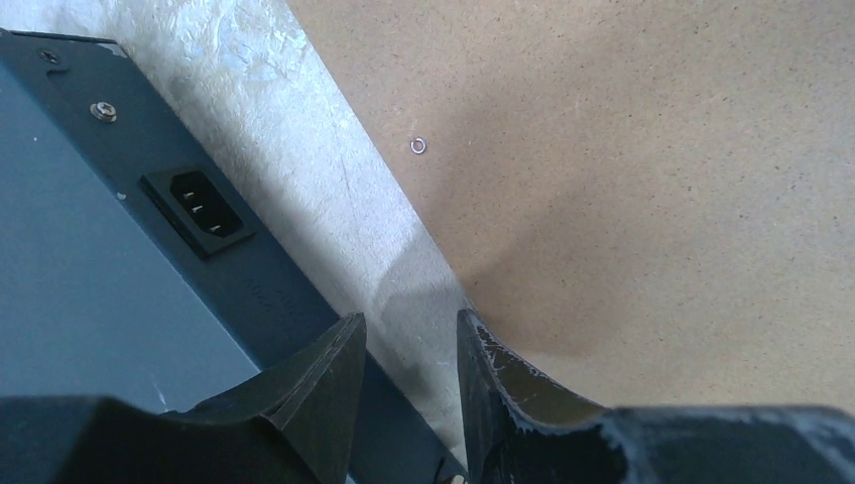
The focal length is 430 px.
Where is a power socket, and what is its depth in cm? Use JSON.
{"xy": [186, 196], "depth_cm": 13.8}
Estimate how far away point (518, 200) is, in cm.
13.0
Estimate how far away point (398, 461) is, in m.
0.149
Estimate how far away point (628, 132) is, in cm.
11.5
